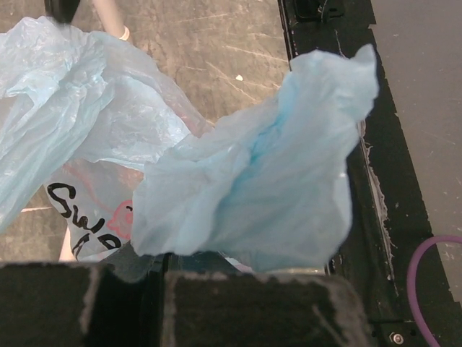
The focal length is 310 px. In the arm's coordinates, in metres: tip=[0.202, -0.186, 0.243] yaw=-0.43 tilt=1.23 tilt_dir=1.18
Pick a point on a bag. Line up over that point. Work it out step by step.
Bag: at (245, 195)
Where the gripper would land: (204, 256)
Error right in the image ≈ 0.028 m
Error up in the image ≈ -0.005 m (measured in the arm's xy plane; from this camera angle, the point appears above the landing spot)
Image right, in the arm's axes = (cos(yaw), sin(yaw)) = (cos(-0.43), sin(-0.43)) = (0.909, -0.417)
Image up, in the arm's axes = (-sin(yaw), cos(yaw)) = (0.417, 0.909)
Move = error right · image right + error up · image up = 0.028 · (0.909, -0.417) + (-0.005) · (0.417, 0.909) = (0.023, -0.016) m
New position = tip + move = (0.202, -0.186) + (0.023, -0.016) = (0.225, -0.202) m
Length of the move = √(0.023² + (-0.016)²) = 0.028 m
Already lined up (within 0.02 m)? 0.028 ≥ 0.02, so no
